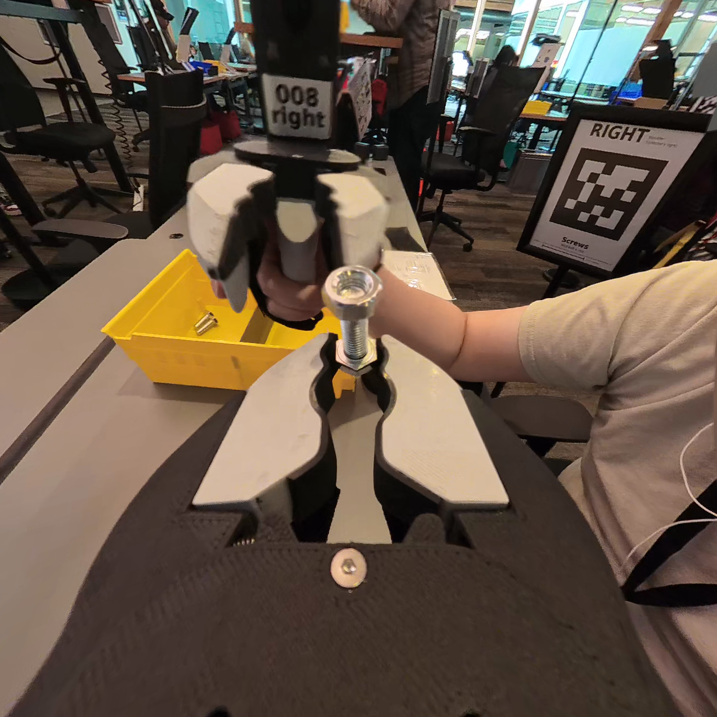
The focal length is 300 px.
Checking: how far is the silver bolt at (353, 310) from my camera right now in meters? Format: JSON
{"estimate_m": 0.090}

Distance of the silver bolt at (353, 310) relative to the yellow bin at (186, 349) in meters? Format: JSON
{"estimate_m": 0.334}

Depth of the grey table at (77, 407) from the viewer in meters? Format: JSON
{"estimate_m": 0.384}

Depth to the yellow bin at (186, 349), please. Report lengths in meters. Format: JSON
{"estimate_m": 0.356}

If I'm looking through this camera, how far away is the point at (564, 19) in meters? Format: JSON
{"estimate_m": 4.657}

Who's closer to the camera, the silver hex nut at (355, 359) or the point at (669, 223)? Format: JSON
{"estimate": "silver hex nut at (355, 359)"}

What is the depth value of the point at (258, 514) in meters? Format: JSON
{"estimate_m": 0.063}

